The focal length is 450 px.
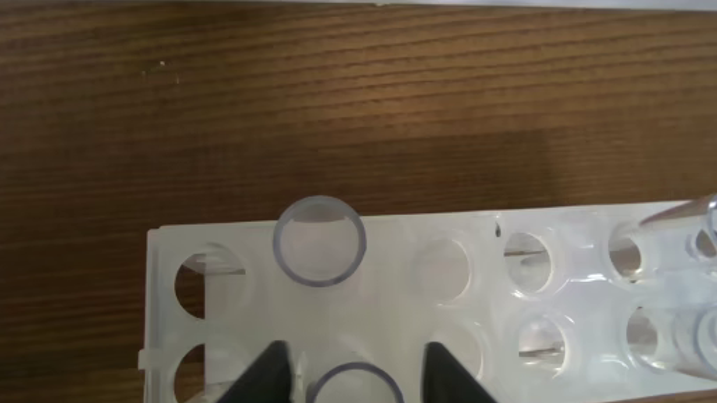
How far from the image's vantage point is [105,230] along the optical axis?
0.197 metres

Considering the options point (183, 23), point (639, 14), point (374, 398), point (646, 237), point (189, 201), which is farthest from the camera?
point (639, 14)

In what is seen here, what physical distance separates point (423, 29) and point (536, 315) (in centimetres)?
17.7

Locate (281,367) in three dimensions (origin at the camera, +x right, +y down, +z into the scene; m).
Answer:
(-0.017, 0.036, 0.098)

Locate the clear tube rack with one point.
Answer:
(586, 304)

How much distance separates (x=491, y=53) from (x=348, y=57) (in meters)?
0.082

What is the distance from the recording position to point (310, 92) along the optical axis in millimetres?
229

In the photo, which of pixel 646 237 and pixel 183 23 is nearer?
pixel 646 237

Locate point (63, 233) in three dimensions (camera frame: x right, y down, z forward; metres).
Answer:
(-0.129, 0.014, 0.194)

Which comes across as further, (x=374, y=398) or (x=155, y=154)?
(x=155, y=154)

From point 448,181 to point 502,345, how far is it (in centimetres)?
11.5

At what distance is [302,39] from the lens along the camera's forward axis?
0.236 meters

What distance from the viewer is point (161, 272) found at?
11.6cm

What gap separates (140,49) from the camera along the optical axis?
0.221 metres

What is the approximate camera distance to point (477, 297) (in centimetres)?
12.4

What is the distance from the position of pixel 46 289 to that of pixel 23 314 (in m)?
0.013

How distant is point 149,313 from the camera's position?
11.4 centimetres

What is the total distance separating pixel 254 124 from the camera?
220 mm
